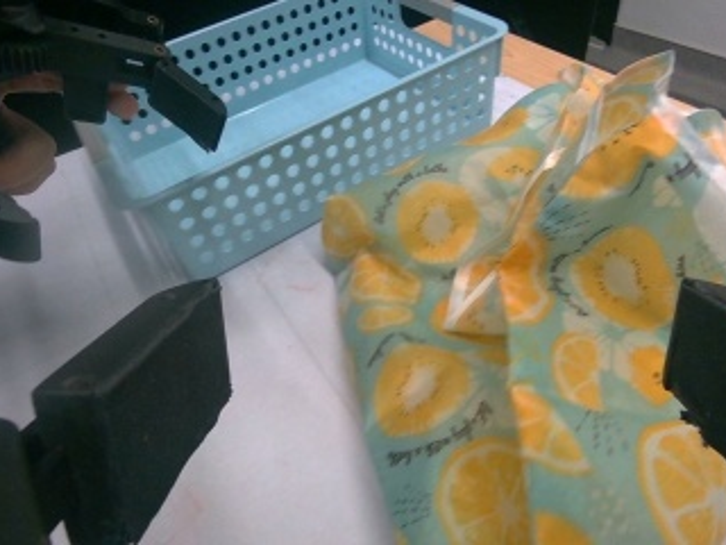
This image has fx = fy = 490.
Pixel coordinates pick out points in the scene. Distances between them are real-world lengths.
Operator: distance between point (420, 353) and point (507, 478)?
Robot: 66 millimeters.
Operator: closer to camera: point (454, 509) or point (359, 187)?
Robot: Point (454, 509).
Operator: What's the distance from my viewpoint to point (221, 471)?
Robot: 257 millimeters.
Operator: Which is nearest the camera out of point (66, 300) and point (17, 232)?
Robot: Point (17, 232).
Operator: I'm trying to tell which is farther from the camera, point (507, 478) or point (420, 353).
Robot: Point (420, 353).
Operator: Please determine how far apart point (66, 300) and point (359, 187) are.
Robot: 230 millimeters.
